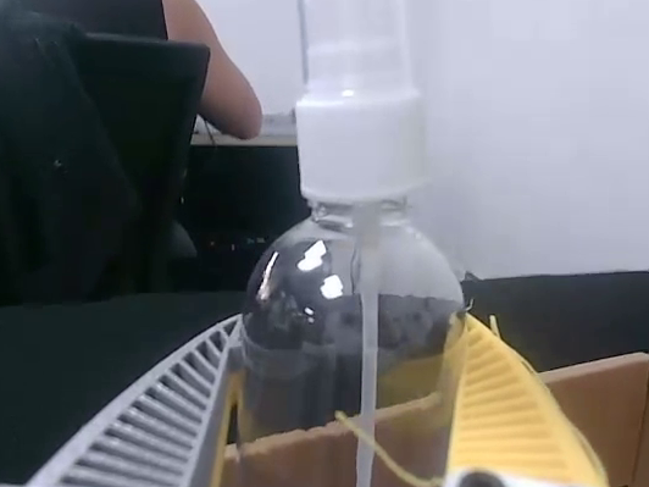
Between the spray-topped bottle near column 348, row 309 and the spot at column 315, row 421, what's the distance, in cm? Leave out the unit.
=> 2.1
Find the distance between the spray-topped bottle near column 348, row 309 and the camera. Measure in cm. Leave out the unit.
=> 9.5
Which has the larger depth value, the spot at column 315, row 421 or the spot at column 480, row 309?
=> spot at column 480, row 309
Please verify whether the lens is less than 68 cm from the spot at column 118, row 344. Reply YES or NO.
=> YES
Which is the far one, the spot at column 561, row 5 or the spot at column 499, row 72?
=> spot at column 499, row 72
